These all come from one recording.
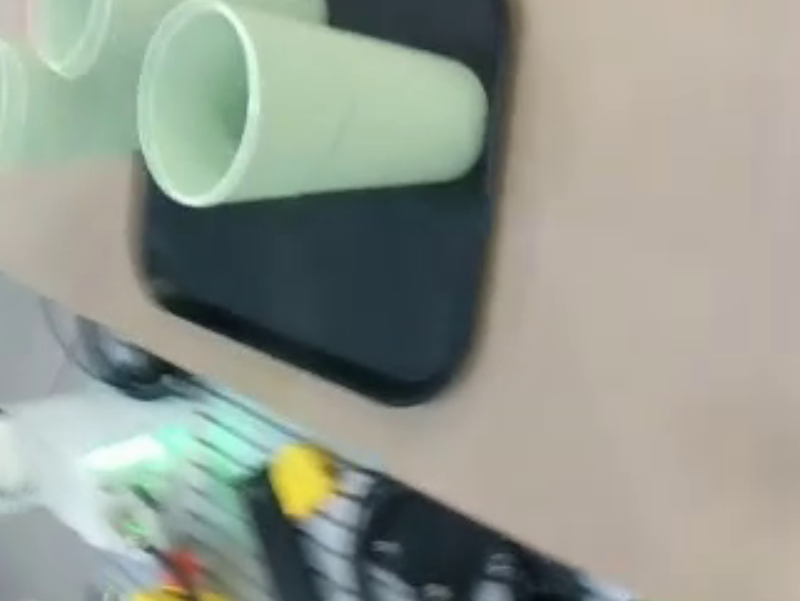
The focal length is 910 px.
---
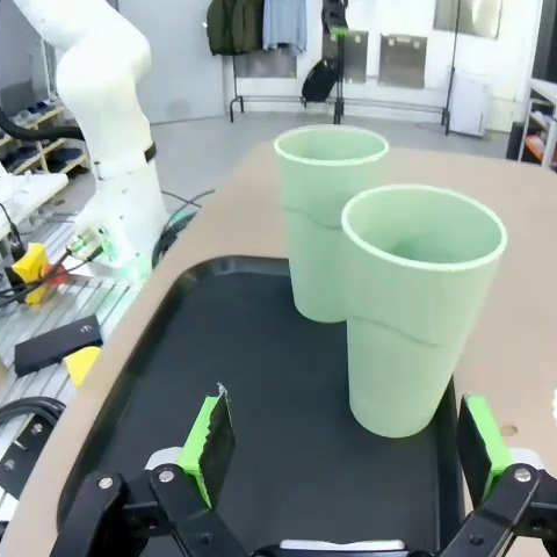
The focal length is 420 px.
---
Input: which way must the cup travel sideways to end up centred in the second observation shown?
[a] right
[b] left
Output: b
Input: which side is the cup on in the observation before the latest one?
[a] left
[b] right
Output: a
